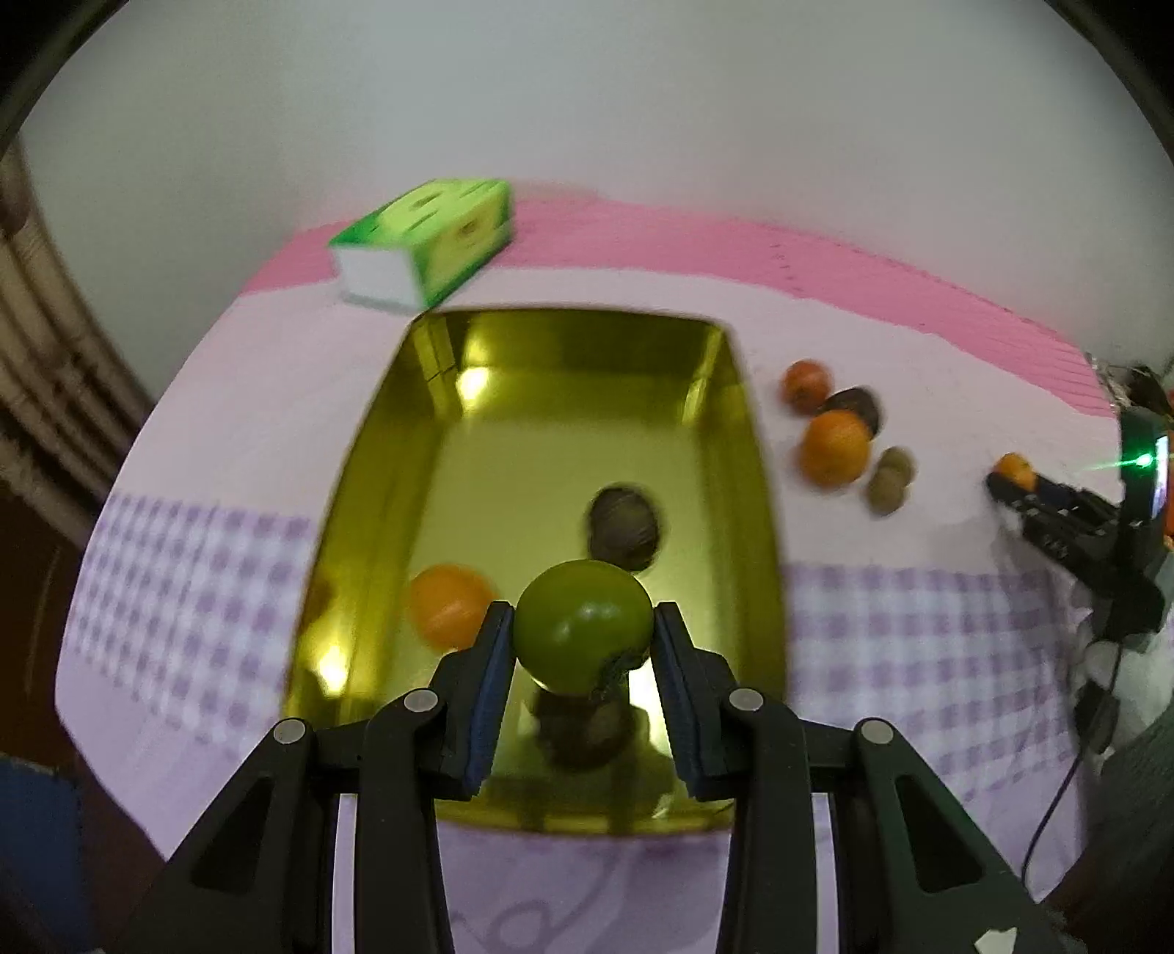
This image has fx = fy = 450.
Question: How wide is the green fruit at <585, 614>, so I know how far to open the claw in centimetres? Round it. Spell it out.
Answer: Three centimetres.

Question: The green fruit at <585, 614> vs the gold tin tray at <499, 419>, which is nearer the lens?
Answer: The green fruit.

